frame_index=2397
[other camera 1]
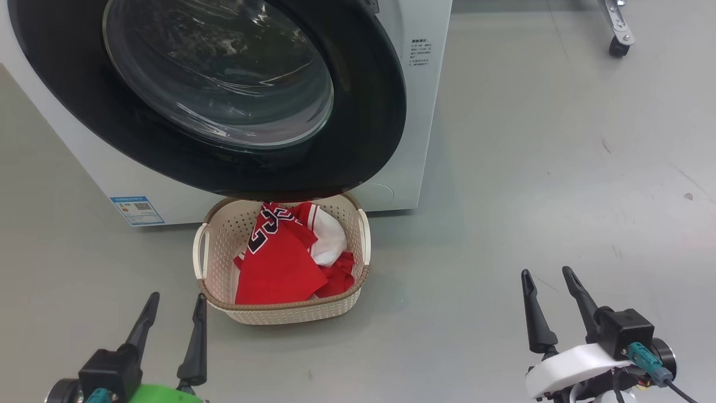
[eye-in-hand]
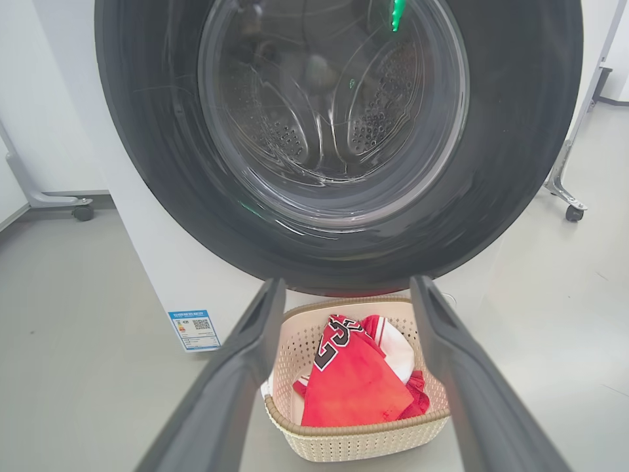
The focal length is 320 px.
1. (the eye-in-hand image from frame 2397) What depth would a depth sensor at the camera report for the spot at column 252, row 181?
about 0.444 m
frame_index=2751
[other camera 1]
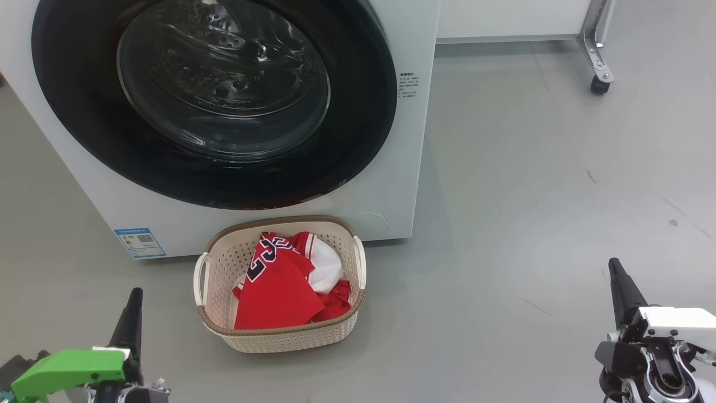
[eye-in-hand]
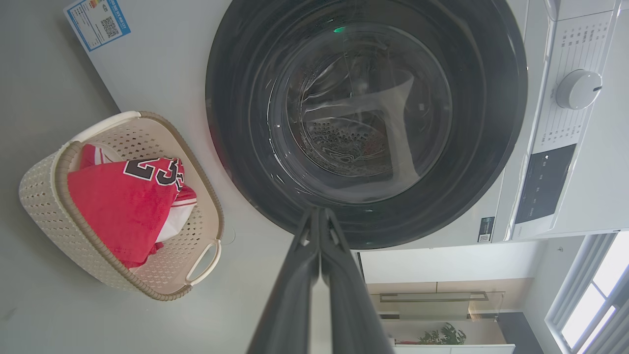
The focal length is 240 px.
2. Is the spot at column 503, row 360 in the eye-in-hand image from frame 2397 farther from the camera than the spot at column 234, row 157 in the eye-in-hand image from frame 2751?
yes
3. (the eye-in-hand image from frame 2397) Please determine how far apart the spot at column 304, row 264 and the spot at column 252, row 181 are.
about 0.134 m
